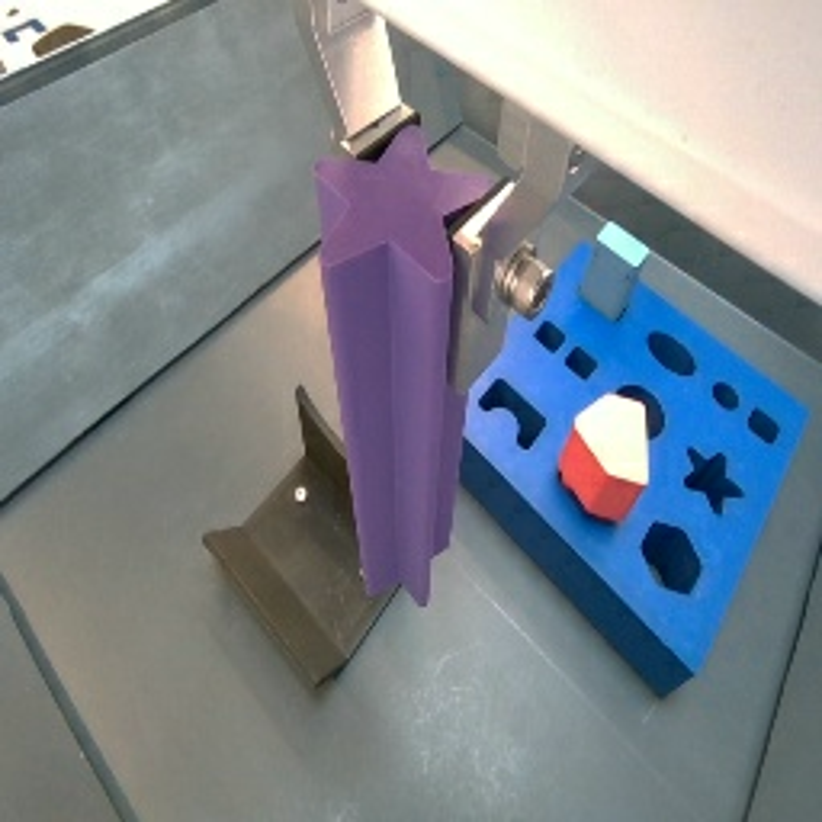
To fit around the red-orange block at (605, 460), the fingers should spread 2.3 in.
Between the red-orange block at (605, 460) and the blue board at (669, 544), the distance is 3.9 in.
